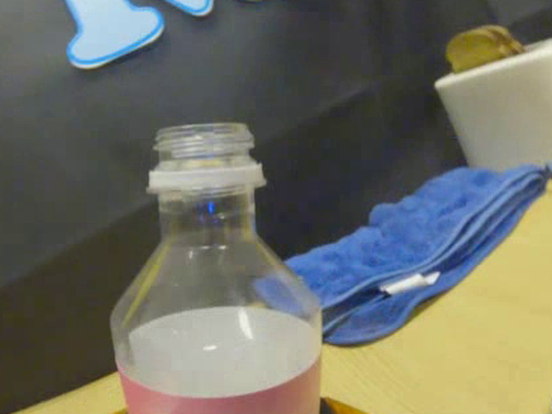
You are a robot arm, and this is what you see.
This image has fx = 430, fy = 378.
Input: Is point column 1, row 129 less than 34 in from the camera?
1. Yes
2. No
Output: 1
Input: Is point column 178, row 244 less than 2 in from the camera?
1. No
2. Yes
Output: 1
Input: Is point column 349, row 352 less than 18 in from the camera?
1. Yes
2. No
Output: 1
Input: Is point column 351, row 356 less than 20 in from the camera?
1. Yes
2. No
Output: 1
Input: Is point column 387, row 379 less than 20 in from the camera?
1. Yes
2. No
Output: 1
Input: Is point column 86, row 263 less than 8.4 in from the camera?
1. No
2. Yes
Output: 1
